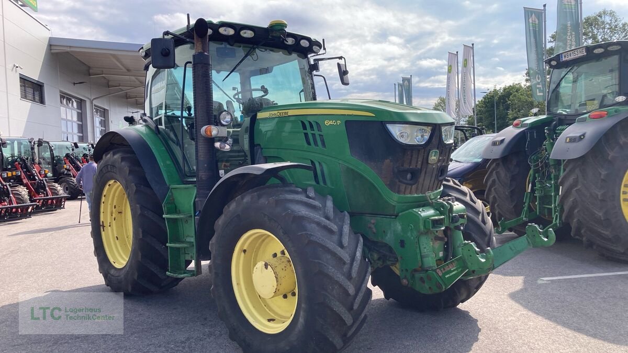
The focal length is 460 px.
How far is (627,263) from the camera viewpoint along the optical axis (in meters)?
5.31

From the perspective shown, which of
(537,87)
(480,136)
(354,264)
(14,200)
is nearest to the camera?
(354,264)

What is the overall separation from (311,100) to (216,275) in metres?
2.10

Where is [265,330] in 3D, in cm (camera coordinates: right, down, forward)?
(-32, 102, 303)

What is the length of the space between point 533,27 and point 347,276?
65.7 ft

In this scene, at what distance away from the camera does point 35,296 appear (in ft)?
15.0

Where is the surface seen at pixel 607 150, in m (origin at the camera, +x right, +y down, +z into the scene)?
(3.39, -0.30, 5.27)

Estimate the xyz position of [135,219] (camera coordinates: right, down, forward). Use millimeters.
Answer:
(-1623, 390, 4145)

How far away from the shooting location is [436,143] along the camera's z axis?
3.35 m

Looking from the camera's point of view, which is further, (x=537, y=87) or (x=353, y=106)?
(x=537, y=87)

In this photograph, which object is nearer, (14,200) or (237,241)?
(237,241)

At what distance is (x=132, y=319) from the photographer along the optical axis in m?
3.89

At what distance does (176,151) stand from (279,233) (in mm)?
1981

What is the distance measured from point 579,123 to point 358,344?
14.0 feet

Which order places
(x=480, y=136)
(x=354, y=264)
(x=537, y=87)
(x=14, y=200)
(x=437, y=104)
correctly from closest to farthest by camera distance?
1. (x=354, y=264)
2. (x=480, y=136)
3. (x=14, y=200)
4. (x=537, y=87)
5. (x=437, y=104)

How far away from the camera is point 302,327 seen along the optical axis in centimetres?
270

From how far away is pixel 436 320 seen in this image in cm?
368

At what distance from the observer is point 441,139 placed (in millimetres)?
3377

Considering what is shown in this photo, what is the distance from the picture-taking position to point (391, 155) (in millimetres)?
3164

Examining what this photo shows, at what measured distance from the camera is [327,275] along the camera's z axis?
102 inches

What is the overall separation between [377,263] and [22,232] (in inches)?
361

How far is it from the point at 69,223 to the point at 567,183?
34.1 ft

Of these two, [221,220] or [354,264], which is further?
[221,220]
